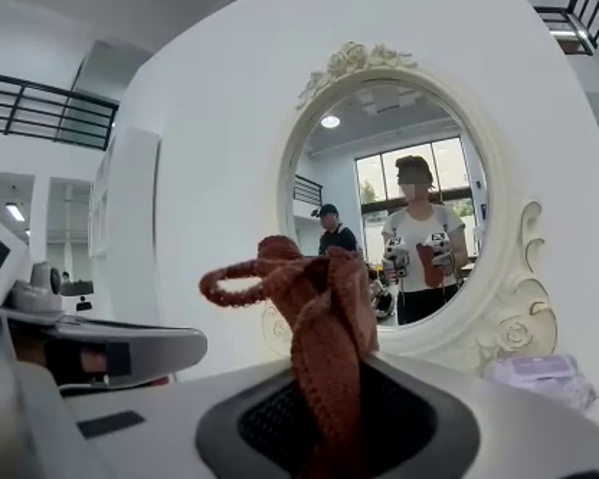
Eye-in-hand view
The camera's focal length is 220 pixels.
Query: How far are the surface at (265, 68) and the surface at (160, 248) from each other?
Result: 923 millimetres
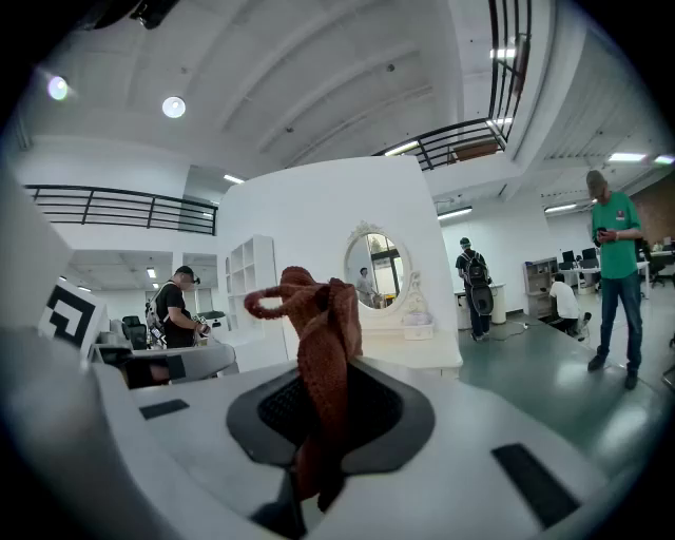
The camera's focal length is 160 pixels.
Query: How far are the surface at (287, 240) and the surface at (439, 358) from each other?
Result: 1611 millimetres
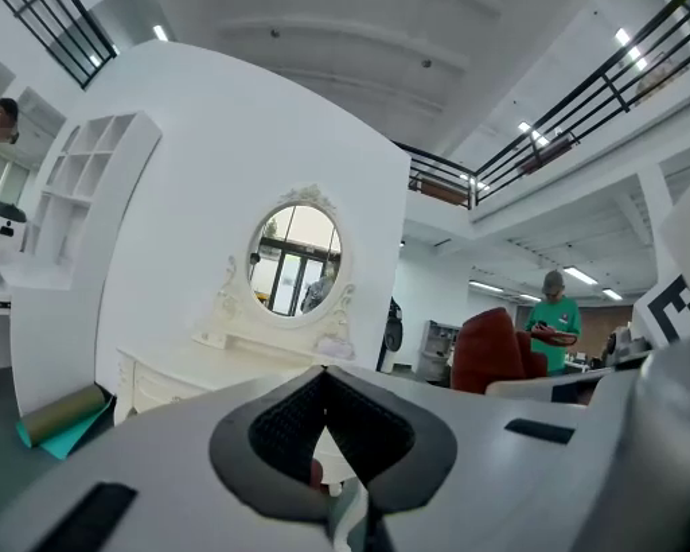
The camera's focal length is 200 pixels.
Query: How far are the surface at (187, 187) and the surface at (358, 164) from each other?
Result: 969 millimetres
